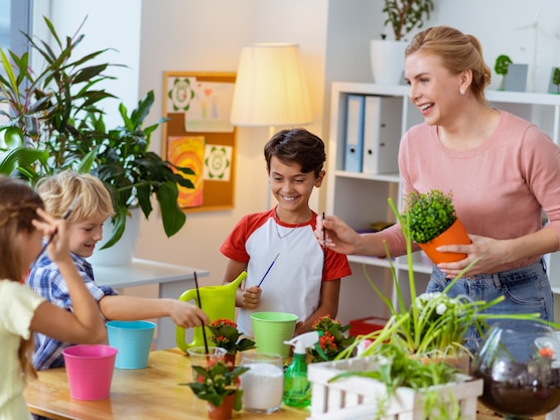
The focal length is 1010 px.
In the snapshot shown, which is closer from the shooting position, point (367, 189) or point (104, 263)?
point (104, 263)

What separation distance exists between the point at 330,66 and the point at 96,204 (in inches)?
89.6

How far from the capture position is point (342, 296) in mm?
4551

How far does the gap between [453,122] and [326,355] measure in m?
0.71

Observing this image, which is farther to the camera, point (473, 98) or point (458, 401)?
point (473, 98)

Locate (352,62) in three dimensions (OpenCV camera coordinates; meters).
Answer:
(0.33, -0.67, 4.58)

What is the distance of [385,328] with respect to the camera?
1.90 m

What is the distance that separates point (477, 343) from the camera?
2352 millimetres

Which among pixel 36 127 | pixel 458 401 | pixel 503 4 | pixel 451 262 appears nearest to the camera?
pixel 458 401

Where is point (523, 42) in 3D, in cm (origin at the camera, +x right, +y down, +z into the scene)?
(103, -71, 427)

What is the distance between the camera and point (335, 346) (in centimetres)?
220

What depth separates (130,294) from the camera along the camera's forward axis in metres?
4.23

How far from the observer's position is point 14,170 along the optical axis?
11.1 ft

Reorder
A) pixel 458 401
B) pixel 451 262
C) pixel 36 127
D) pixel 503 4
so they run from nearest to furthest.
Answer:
1. pixel 458 401
2. pixel 451 262
3. pixel 36 127
4. pixel 503 4

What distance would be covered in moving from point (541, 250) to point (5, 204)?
1.24 metres

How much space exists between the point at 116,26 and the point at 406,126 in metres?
1.30

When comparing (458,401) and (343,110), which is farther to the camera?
(343,110)

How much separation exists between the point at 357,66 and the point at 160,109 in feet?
3.05

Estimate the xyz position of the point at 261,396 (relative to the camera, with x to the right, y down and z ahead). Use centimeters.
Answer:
(-4, 37, 199)

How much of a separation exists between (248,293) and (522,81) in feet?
6.14

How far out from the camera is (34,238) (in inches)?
75.1

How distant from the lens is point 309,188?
113 inches

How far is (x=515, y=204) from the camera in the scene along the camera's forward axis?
2466mm
